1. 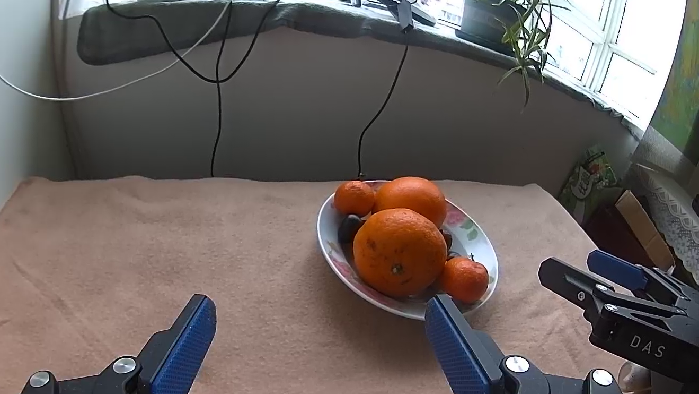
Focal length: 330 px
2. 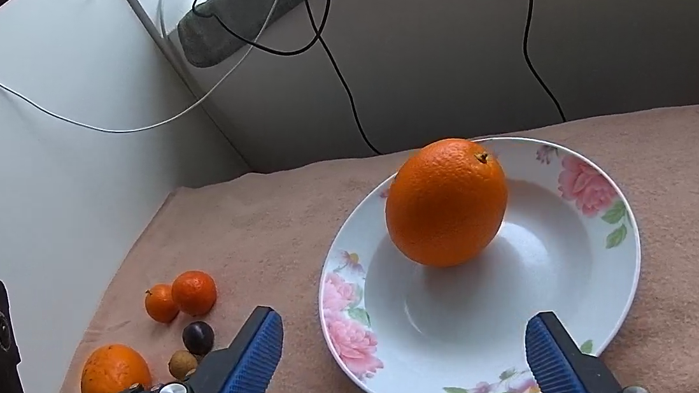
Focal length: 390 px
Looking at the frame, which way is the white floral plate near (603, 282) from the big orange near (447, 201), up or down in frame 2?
Down
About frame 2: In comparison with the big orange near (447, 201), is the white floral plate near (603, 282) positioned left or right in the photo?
Right
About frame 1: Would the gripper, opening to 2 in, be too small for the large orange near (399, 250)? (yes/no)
Yes
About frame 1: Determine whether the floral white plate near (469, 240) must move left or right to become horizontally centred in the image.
Left
